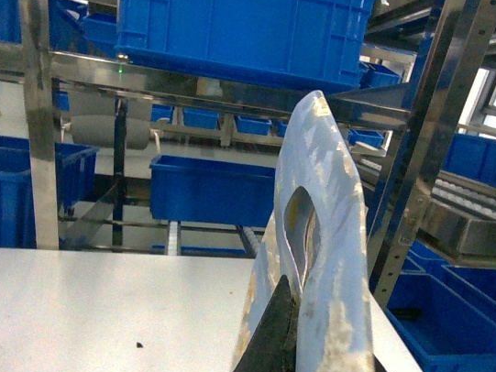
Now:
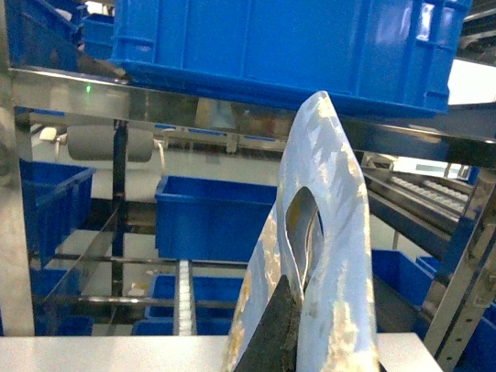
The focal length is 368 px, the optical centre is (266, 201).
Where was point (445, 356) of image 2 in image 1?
[380, 289]
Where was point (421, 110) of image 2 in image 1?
[337, 84]
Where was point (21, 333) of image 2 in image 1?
[49, 248]
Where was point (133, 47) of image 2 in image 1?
[131, 37]
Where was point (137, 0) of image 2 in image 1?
[134, 6]
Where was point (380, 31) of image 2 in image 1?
[305, 27]
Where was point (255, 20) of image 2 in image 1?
[215, 20]
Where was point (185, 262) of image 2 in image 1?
[175, 222]
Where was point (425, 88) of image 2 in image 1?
[339, 68]
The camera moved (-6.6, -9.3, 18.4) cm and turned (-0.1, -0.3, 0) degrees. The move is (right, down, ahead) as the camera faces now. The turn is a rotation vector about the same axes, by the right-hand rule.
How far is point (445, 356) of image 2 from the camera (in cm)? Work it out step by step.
In image 1: (380, 289)
Lens distortion: small
Corrected for the turn = (380, 289) rotated by (0.1, 0.3, 0) degrees = (382, 288)
Disparity in y = 288 - 356 = -68 px
Pixels from centre = 288 - 201 = 87 px
Depth = (focal length · move down - pixels from centre · move ahead) / disparity = (368 · (-9.3) - 87 · 18.4) / (-68) = (-3422.4 - 1600.8) / (-68) = -5023.2 / (-68) = 73.9 cm
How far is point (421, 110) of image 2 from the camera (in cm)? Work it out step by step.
In image 1: (337, 84)
Lens distortion: small
Corrected for the turn = (337, 84) rotated by (0.1, 0.3, 0) degrees = (339, 83)
Disparity in x = 339 - 421 = -82 px
Pixels from centre = 339 - 266 = 73 px
Depth = (focal length · move right - pixels from centre · move ahead) / disparity = (368 · (-6.6) - 73 · 18.4) / (-82) = (-2428.8 - 1343.2) / (-82) = -3772 / (-82) = 46.0 cm
